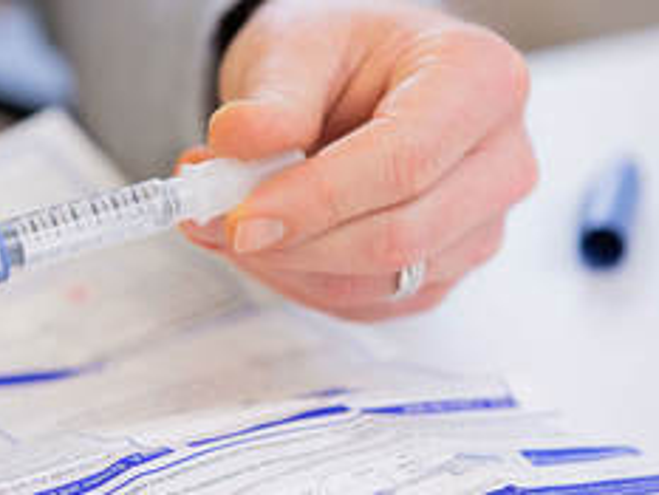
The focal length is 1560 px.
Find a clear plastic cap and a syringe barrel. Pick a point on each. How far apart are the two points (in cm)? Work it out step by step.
Clear plastic cap: at (224, 185), depth: about 40.0 cm
Syringe barrel: at (91, 222), depth: about 38.9 cm
Gap across the image: about 3.5 cm
Depth gap = 40.0 - 38.9 = 1.1 cm
Total distance = sqrt(gap across the image^2 + depth gap^2) = sqrt(3.5^2 + 1.1^2) = 3.7 cm
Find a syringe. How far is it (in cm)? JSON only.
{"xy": [60, 227], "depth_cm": 38.4}
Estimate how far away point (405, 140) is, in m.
0.400
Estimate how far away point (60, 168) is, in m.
0.519
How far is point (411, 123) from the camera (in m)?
0.403
